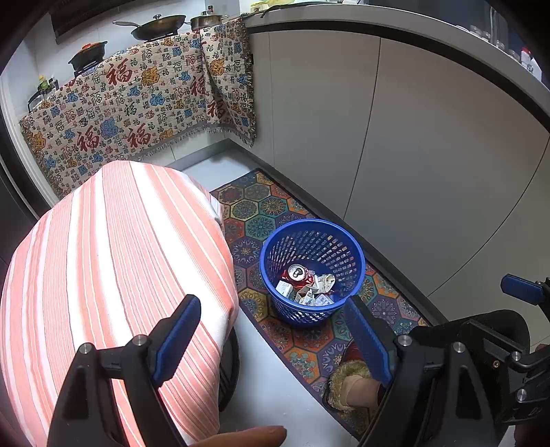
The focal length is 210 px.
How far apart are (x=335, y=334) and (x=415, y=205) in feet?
1.548

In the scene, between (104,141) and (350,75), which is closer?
(350,75)

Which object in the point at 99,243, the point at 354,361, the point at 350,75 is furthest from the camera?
the point at 354,361

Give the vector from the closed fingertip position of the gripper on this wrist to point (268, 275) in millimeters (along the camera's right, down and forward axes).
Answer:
(-9, 74, 424)

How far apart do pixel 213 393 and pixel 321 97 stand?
70.5 centimetres

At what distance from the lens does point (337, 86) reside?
0.449 m

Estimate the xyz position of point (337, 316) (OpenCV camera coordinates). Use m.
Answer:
(0.223, 0.279, 0.660)

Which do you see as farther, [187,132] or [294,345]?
[187,132]

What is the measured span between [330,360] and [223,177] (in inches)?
38.70

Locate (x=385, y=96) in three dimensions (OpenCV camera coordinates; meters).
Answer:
(0.268, -0.328, 0.366)

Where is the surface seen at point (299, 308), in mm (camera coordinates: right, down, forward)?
(61, 164, 449)

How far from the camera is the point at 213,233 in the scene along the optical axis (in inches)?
10.70

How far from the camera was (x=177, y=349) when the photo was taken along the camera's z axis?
2.94 inches

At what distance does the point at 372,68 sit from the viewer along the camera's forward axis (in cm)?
33.9

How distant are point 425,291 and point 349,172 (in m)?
0.483

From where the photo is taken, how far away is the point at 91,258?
25.3 centimetres

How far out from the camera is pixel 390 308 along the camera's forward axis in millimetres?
656

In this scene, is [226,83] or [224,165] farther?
[224,165]

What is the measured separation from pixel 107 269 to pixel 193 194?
7.23 inches

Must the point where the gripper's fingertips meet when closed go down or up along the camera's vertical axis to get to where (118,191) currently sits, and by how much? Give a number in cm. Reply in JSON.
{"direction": "up", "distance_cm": 12.6}

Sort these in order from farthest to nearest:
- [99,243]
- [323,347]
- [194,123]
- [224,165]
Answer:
[224,165], [194,123], [323,347], [99,243]

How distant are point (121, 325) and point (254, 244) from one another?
0.656 metres

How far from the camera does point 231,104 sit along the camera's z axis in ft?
2.690

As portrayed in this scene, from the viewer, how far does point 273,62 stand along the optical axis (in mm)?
551

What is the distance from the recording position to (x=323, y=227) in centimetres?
58.3

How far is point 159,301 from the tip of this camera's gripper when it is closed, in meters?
0.163

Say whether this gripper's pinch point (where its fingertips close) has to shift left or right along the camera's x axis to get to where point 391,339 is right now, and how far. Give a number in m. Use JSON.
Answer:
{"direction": "right", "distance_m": 0.050}
